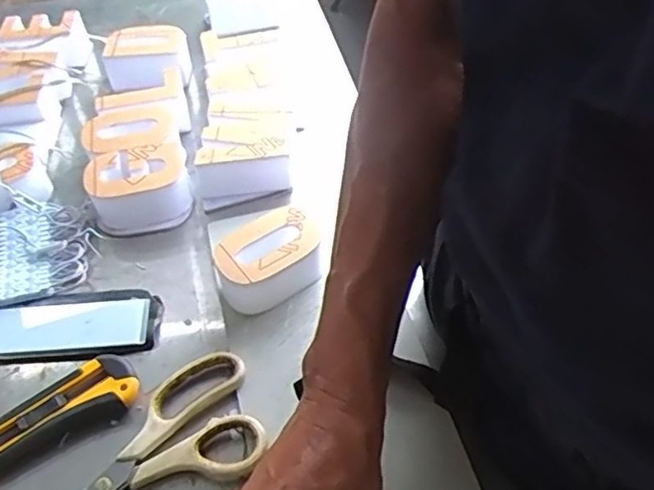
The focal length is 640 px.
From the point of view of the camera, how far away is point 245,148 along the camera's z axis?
55.5 cm

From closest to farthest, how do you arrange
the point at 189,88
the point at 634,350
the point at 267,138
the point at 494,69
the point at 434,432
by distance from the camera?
the point at 634,350 → the point at 494,69 → the point at 434,432 → the point at 267,138 → the point at 189,88

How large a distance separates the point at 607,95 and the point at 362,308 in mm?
169

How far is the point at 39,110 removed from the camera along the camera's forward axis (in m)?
0.607

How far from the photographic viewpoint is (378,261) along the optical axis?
356 millimetres

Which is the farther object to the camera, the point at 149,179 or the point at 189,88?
the point at 189,88

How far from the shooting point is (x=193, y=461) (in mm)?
415

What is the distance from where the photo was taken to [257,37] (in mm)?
673

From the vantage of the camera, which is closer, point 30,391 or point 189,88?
point 30,391

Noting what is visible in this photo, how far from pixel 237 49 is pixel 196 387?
35.8cm

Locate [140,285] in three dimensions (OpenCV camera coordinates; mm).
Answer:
(-153, 33, 518)

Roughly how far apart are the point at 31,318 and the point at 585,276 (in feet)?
1.326

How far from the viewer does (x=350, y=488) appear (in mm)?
331

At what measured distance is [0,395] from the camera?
0.451 meters

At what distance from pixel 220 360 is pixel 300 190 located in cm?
19.0

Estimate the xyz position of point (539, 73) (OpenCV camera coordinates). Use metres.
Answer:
(0.089, -0.072, 0.271)

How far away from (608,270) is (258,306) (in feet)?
0.978

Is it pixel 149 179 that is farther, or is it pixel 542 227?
pixel 149 179

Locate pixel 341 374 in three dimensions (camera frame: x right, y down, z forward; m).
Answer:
(0.008, 0.071, 0.353)

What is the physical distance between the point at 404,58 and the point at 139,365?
28.8cm

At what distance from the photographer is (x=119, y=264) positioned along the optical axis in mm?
542

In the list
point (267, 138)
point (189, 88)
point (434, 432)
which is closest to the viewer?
point (434, 432)

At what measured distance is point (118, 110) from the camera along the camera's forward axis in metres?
0.593
